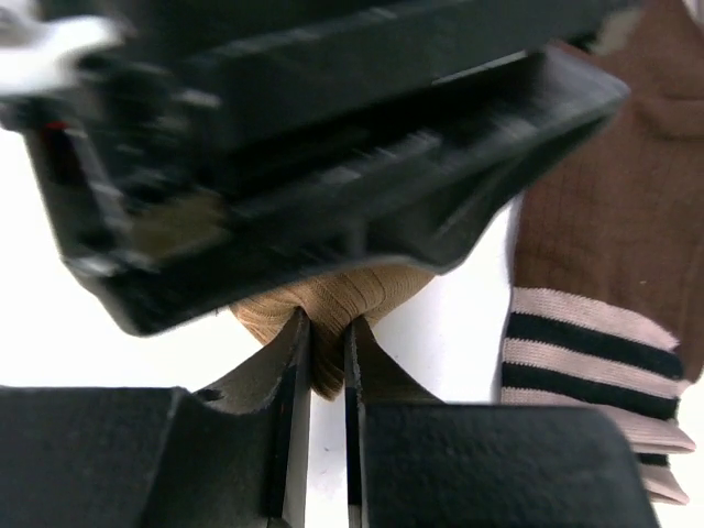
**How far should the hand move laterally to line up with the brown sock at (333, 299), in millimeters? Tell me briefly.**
Estimate: 1 millimetre to the right.

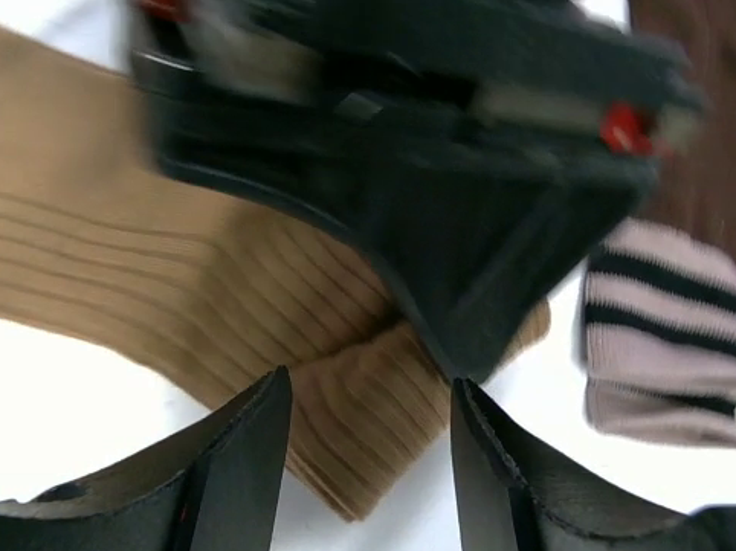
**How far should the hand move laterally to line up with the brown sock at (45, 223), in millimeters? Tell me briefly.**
Estimate: 90 millimetres to the left.

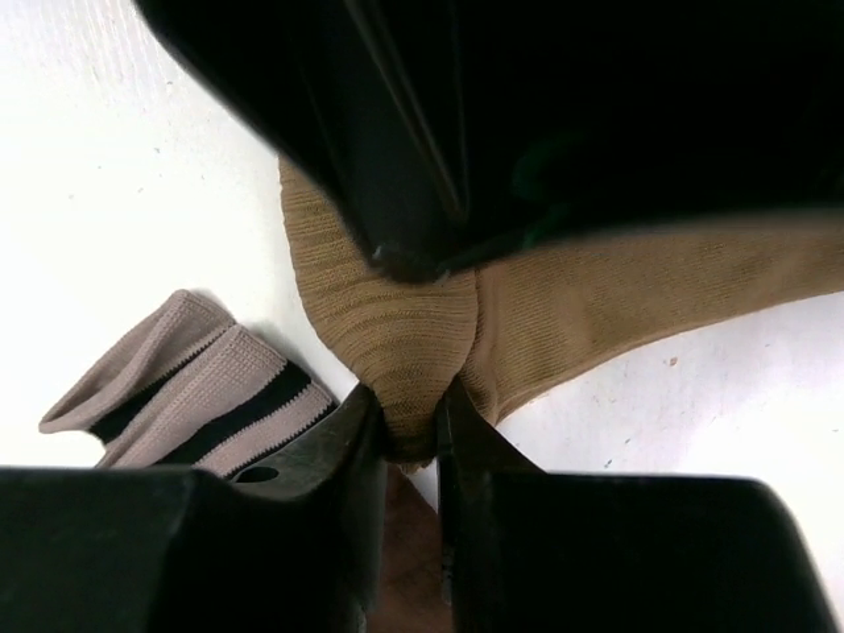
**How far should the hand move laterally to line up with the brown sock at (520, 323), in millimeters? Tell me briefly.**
Estimate: 30 millimetres to the right.

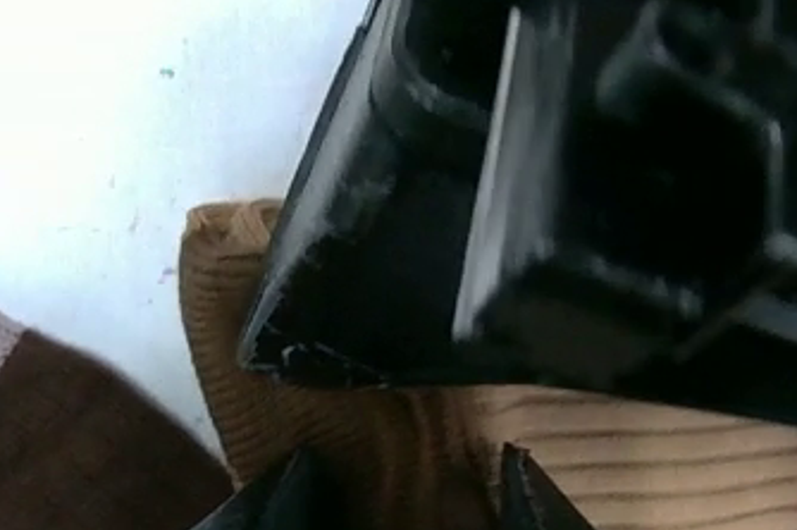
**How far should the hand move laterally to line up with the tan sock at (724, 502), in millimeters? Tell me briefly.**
Estimate: 59 millimetres to the right.

